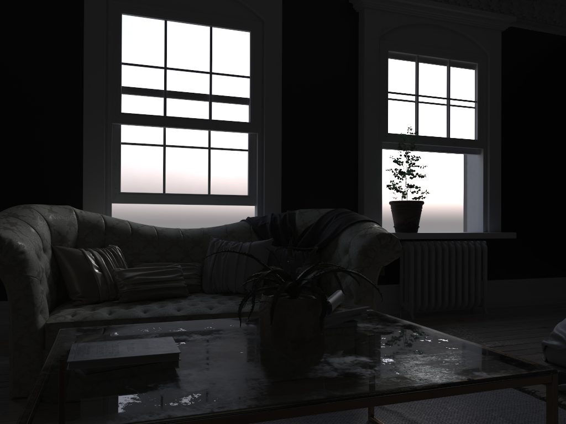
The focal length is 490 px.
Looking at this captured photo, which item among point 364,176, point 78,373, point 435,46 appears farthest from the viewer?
point 435,46

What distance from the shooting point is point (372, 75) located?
17.2 ft

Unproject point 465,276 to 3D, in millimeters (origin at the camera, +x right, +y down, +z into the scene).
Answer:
(2000, 604, 5366)

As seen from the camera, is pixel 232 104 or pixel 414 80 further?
pixel 414 80

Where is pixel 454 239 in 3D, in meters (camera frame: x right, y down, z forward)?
(2.02, 0.21, 5.77)

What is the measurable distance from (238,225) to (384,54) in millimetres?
2599

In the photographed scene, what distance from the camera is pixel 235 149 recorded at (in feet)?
15.9

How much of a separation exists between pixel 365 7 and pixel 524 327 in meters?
3.66

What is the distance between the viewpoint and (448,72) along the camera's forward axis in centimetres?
565

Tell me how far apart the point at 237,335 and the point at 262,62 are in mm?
3632

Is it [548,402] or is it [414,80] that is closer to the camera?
[548,402]

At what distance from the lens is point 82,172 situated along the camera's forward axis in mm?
4414

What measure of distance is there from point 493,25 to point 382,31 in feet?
4.87

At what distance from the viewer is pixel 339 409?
1216 millimetres

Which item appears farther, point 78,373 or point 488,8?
point 488,8

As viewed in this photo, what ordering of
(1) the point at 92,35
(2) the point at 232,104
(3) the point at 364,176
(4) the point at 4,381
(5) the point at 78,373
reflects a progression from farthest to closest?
(3) the point at 364,176, (2) the point at 232,104, (1) the point at 92,35, (4) the point at 4,381, (5) the point at 78,373

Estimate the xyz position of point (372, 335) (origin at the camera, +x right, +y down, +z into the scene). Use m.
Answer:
(0.34, 0.44, 1.89)

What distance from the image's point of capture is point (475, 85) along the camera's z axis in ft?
19.0

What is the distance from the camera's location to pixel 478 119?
18.9 feet

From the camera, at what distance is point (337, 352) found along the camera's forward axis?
64.6 inches

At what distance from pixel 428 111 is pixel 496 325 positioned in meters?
2.43

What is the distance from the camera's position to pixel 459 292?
5332 mm

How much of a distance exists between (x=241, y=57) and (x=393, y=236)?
8.12ft
